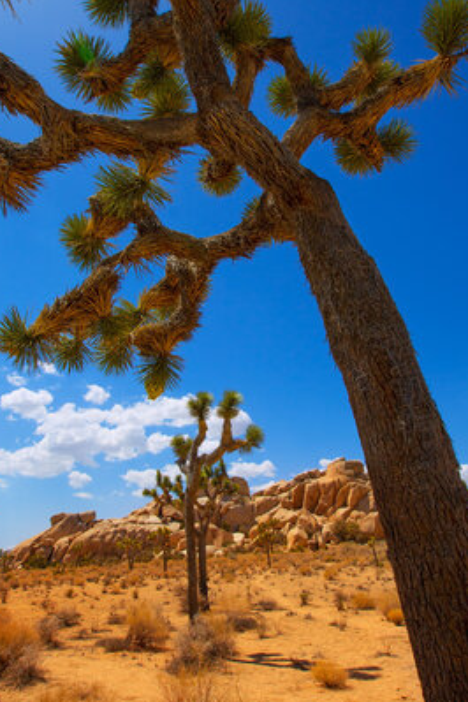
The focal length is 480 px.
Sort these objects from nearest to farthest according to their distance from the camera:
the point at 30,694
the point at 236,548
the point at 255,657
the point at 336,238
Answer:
the point at 336,238, the point at 30,694, the point at 255,657, the point at 236,548

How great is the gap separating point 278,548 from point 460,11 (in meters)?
31.5

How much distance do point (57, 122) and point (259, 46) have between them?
2.10m

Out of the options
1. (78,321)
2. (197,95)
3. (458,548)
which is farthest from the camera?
(78,321)

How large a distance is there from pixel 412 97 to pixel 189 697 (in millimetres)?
6078

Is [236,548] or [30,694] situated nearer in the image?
[30,694]

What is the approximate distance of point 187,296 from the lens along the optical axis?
498cm

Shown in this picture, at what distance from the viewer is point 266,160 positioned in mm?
2916

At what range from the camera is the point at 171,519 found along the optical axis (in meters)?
39.9

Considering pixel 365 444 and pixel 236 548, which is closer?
pixel 365 444

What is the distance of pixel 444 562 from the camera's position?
212 cm

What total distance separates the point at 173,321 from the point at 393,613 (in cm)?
943

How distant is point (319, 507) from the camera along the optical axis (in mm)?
38522

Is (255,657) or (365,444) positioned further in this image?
(255,657)

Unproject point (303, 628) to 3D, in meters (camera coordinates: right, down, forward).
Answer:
(1.50, 5.97, 11.03)

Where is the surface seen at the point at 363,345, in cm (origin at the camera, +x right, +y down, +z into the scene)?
(66, -4, 250)

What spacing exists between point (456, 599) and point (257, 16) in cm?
586

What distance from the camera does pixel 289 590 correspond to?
16597 millimetres

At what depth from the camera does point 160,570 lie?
23.9 metres

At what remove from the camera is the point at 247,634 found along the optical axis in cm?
1064

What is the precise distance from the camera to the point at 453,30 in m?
3.98

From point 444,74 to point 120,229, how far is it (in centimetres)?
345

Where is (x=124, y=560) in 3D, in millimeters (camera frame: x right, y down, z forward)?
(-6875, 12883, 31138)
